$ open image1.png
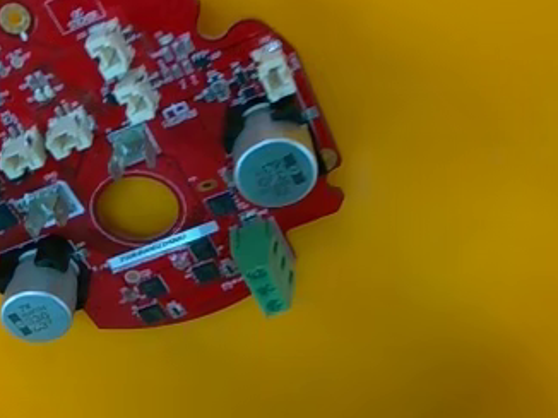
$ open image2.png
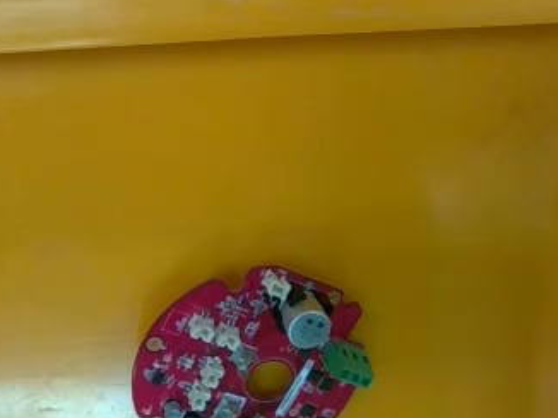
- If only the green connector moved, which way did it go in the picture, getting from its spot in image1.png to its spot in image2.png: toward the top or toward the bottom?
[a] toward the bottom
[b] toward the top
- [a] toward the bottom
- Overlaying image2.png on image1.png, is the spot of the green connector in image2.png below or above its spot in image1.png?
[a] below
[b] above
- [a] below
